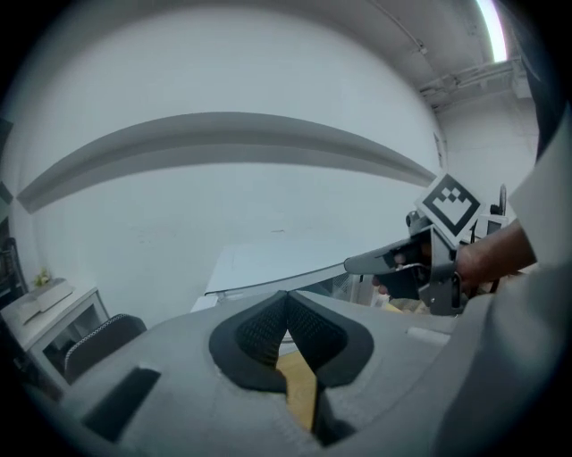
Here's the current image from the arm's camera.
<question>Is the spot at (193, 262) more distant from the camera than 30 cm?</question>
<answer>yes</answer>
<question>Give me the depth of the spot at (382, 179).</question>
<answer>around 91.5 cm</answer>
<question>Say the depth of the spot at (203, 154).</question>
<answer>around 51.9 cm</answer>
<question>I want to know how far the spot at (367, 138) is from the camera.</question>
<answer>around 62.3 cm</answer>
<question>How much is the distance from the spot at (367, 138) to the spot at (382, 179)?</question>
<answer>around 44.2 cm</answer>
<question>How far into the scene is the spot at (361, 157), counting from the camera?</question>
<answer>around 81.5 cm</answer>
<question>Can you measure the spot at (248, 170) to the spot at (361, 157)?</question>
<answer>around 76.6 cm</answer>
